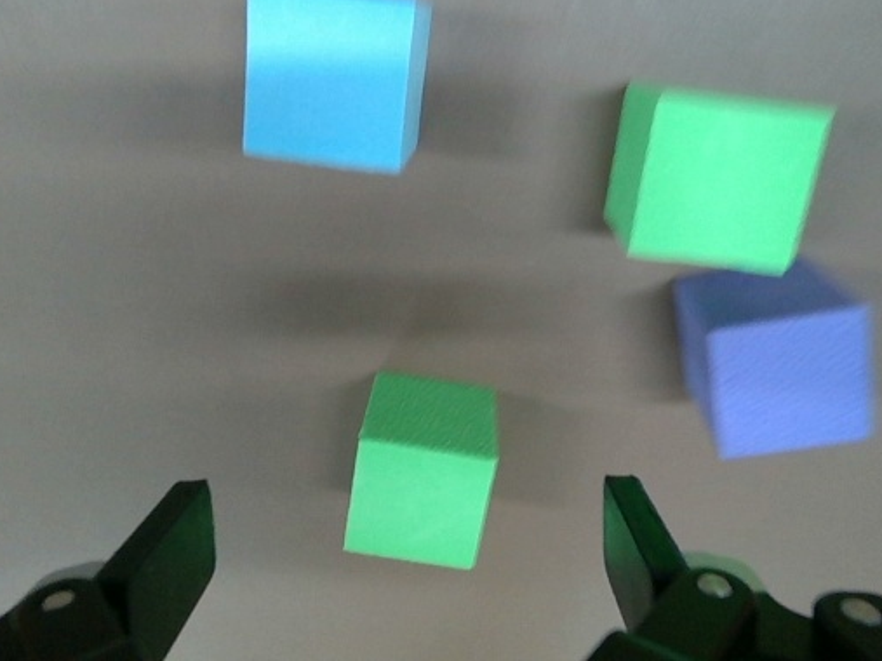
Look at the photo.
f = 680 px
Does the blue foam cube at column 775, row 348 appear to the left or to the right of the small matte green foam cube at column 427, row 456 in the frame?
=> right
The blue foam cube at column 775, row 348 won't move. To reach it, does the small matte green foam cube at column 427, row 456 go up or down in the image?
=> up
